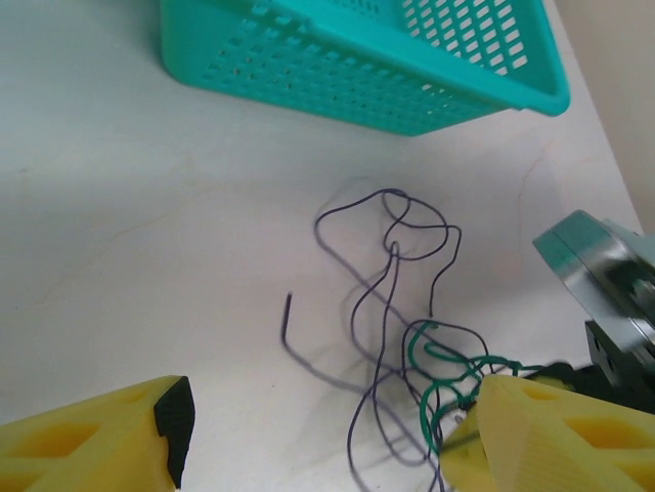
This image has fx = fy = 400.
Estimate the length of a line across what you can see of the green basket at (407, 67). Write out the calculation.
Actual size ≈ 24.0 cm
Edge pixels: (167, 67), (562, 67)
Apparent size = 562 − 167 = 395 px
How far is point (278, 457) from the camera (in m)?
0.195
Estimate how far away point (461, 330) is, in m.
0.291
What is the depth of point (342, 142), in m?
0.278
